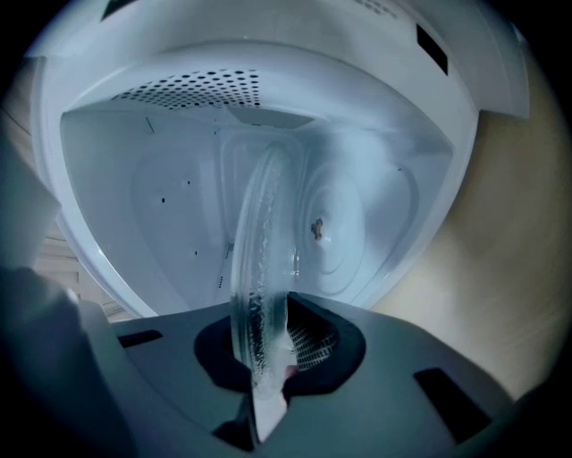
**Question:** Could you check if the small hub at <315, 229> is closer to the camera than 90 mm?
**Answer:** no

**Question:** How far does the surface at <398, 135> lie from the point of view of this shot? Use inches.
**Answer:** Around 2.5 in.

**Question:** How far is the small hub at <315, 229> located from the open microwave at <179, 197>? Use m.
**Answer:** Straight line: 0.210 m.

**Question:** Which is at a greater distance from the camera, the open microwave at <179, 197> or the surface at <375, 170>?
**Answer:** I'd go with the open microwave at <179, 197>.

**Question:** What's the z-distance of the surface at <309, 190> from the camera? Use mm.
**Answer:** I'd estimate 242 mm.

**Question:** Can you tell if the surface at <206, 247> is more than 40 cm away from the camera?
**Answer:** no

